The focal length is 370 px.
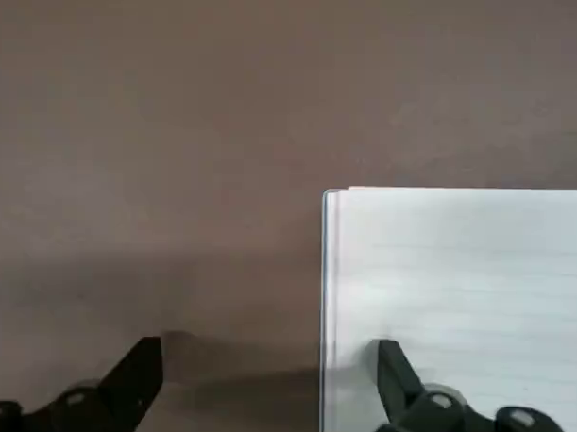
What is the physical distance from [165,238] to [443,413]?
119 mm

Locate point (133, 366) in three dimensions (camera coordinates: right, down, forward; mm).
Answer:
(-50, 49, 116)

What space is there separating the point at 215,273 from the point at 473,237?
0.106m

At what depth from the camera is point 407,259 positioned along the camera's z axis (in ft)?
0.481

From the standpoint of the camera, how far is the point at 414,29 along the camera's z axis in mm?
152

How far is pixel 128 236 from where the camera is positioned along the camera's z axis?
156 mm

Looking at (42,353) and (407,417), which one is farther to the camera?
(42,353)

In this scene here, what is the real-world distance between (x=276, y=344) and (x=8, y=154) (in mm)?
142

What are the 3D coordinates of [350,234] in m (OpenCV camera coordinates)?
(0.025, 0.008, 0.148)

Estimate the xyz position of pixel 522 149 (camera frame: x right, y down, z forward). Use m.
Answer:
(0.096, -0.027, 0.150)

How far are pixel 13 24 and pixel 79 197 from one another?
7.9 centimetres

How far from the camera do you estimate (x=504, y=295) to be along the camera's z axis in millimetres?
144

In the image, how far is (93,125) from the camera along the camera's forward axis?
157 millimetres

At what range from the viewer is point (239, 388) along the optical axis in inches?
6.04

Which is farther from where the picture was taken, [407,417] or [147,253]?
[147,253]

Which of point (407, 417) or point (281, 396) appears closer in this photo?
point (407, 417)

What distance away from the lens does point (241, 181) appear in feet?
0.507

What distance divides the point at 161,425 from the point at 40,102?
0.489 ft

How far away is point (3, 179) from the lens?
159mm

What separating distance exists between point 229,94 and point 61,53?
0.075 metres

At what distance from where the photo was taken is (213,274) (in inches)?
6.08
